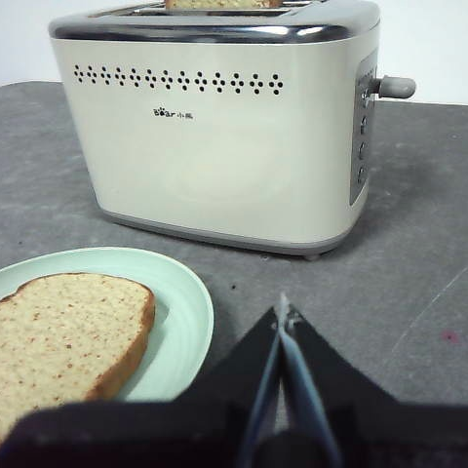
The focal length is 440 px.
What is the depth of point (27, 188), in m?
0.505
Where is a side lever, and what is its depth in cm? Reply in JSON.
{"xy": [394, 87], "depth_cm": 35.1}
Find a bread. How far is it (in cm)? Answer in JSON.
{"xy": [46, 341], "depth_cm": 26.7}
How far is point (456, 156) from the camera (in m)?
0.534
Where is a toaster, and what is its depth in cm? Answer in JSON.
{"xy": [221, 136], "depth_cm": 31.4}
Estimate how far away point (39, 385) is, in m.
0.238
